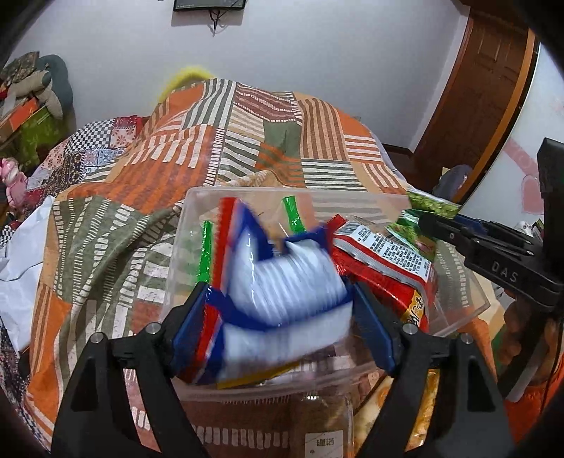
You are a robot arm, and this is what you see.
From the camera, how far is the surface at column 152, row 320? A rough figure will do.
15 cm
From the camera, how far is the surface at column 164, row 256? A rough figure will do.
19 cm
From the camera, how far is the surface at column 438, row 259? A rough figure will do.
24 cm
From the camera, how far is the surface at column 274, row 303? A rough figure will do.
9 cm
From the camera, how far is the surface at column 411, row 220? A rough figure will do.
17 cm
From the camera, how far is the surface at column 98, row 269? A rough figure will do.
14 cm
